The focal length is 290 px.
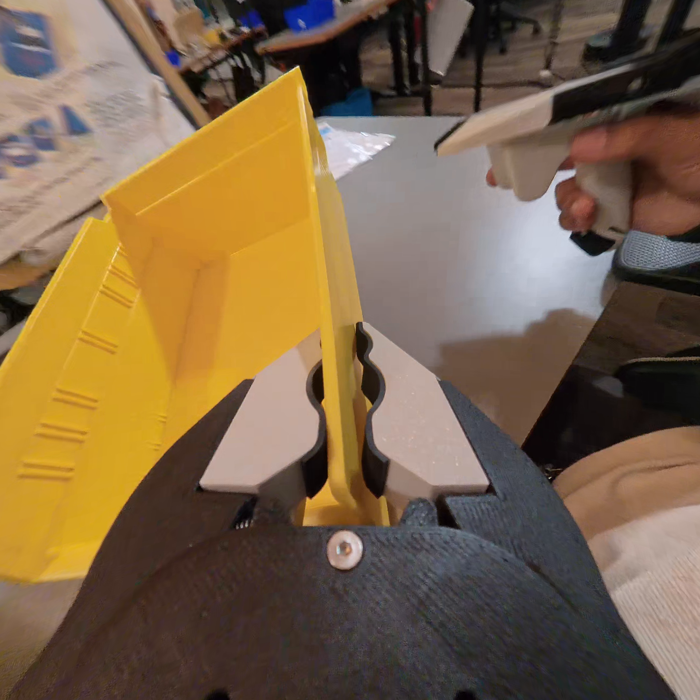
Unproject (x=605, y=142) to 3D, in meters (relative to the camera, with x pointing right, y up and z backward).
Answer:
(0.152, 0.124, -0.175)

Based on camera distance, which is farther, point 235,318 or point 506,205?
point 506,205

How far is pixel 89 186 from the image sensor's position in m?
0.327

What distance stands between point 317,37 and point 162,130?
6.774 ft

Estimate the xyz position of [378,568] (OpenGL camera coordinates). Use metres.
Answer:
(0.005, -0.036, -0.048)

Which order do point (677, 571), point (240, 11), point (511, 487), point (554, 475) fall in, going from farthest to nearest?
point (240, 11) → point (554, 475) → point (677, 571) → point (511, 487)

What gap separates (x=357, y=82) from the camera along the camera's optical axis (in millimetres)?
2205

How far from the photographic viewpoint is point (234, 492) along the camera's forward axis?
6.3 cm

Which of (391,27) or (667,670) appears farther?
(391,27)

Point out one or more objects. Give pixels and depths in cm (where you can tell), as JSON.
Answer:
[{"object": "chair armrest", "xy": [659, 257], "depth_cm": 24.6}, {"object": "grey table", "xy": [454, 246], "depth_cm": 35.5}, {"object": "clear plastic bag", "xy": [352, 147]}, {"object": "yellow plastic bin", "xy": [227, 234], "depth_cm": 29.4}]

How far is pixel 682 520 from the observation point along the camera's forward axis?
0.568ft

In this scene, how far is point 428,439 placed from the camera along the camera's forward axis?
7.5 centimetres

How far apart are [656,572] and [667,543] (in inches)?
0.81

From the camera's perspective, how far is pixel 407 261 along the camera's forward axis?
0.363 m

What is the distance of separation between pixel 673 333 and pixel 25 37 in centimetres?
150.4

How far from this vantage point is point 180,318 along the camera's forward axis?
280 mm

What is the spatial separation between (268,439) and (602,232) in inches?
11.20

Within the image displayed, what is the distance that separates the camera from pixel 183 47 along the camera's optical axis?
327.4cm
